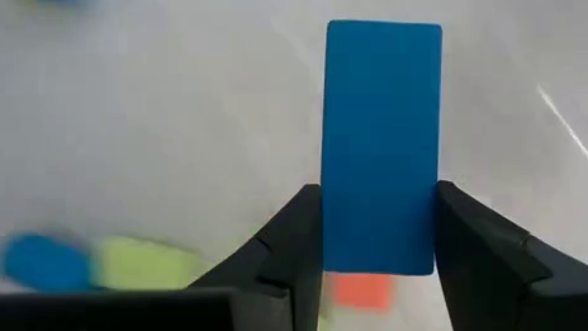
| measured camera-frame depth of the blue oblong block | 10.5 cm |
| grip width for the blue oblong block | 3.0 cm |
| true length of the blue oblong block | 6.4 cm |
